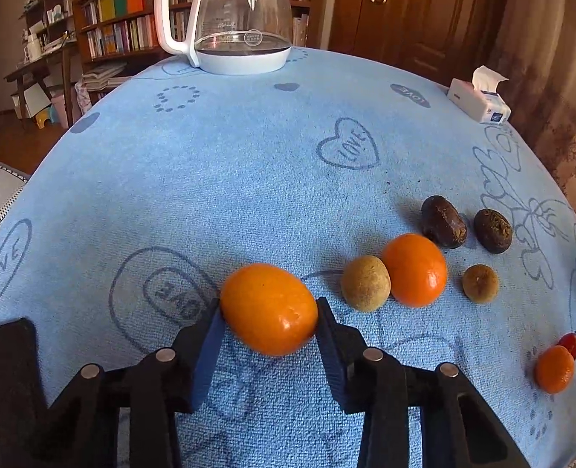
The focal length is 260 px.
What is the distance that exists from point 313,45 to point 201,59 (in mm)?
992

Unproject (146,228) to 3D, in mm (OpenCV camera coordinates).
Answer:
(-86, -3, 143)

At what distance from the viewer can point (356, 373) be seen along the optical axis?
7.3 centimetres

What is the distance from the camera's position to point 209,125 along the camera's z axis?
21.2 cm

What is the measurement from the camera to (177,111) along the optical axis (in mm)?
220

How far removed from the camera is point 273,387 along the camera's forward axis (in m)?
0.10

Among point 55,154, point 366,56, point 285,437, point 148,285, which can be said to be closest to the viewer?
point 285,437

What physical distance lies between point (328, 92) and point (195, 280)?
269mm

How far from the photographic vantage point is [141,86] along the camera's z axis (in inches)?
9.92

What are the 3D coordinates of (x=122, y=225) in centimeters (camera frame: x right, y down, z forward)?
(-10.4, -0.6, 14.1)

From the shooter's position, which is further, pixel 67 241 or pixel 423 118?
pixel 423 118

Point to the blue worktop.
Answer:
[254, 178]

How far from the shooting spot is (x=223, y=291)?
0.10 meters

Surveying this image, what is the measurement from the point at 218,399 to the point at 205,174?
0.14 meters

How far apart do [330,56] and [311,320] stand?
470 mm

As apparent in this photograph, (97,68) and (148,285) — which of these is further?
(97,68)

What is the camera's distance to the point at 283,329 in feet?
0.31

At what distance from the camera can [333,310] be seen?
0.431 ft
